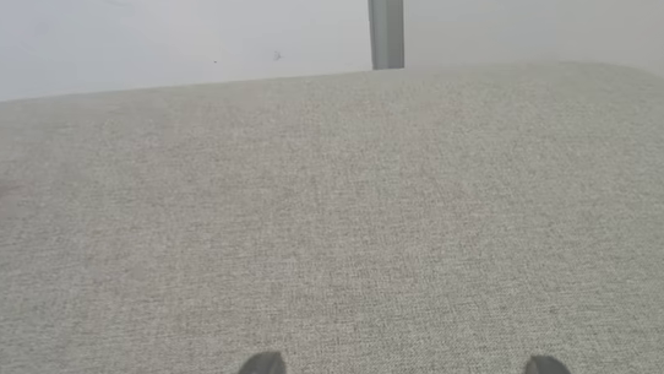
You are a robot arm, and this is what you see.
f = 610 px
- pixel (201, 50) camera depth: 68 cm
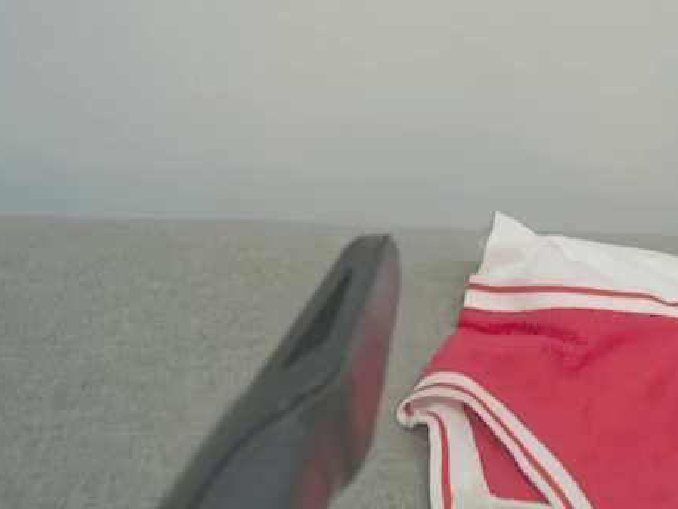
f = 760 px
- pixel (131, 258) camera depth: 42 cm
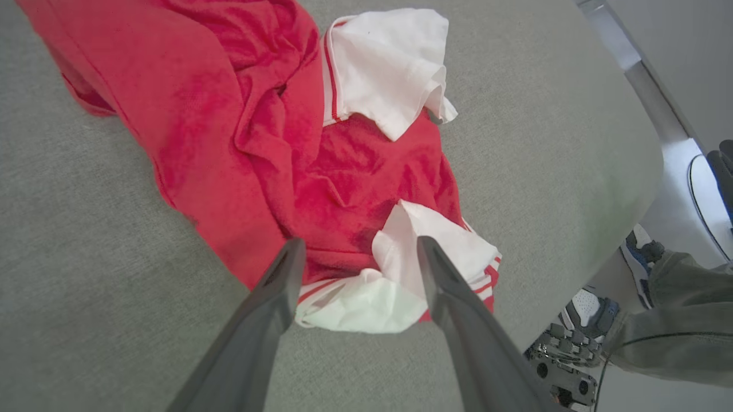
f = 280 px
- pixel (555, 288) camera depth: 25 cm
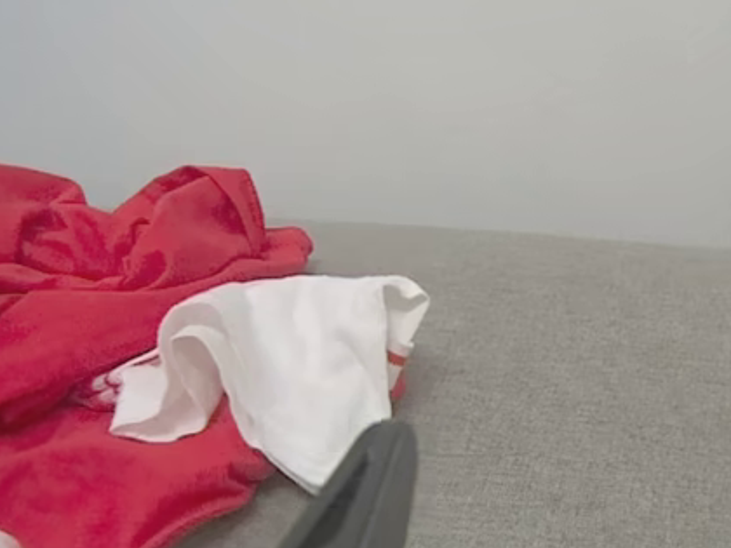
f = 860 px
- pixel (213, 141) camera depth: 77 cm
